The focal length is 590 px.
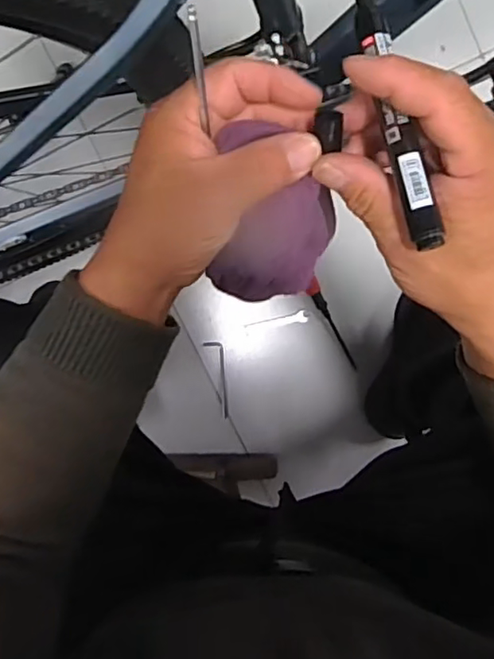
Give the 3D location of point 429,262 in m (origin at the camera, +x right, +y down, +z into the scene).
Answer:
(0.087, -0.032, 0.285)

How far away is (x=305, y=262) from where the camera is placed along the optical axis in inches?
12.58

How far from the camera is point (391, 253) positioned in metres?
0.292

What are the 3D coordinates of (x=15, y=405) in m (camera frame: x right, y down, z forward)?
(-0.129, 0.043, 0.325)

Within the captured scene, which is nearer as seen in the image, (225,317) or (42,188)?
(42,188)

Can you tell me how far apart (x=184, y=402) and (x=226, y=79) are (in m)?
0.648

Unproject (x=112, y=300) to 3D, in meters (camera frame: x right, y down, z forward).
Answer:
(-0.070, -0.015, 0.307)

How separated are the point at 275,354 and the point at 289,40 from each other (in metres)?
0.518

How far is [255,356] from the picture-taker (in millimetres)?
920

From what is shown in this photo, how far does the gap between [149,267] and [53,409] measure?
9.5cm

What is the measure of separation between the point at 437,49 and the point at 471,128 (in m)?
0.777

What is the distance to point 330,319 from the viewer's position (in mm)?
921

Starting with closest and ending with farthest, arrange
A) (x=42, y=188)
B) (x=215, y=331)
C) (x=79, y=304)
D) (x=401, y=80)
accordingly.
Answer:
(x=401, y=80), (x=79, y=304), (x=42, y=188), (x=215, y=331)

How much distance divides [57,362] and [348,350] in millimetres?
654

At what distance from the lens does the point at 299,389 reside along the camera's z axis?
0.926 m

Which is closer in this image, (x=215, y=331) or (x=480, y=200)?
(x=480, y=200)

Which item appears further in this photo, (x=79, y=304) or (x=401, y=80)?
(x=79, y=304)

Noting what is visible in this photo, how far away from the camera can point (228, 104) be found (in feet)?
0.988

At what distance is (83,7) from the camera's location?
353 mm

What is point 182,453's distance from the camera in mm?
887

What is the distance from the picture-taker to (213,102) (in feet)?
0.975

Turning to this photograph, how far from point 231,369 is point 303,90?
0.641 m

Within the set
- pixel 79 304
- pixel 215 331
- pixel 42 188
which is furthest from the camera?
pixel 215 331
